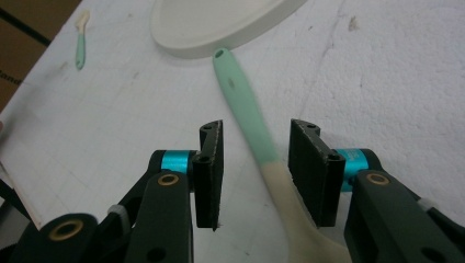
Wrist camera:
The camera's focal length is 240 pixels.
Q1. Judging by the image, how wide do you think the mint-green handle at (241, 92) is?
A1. 1.7 cm wide.

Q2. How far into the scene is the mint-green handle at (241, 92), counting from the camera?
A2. I'd estimate 15.4 cm.

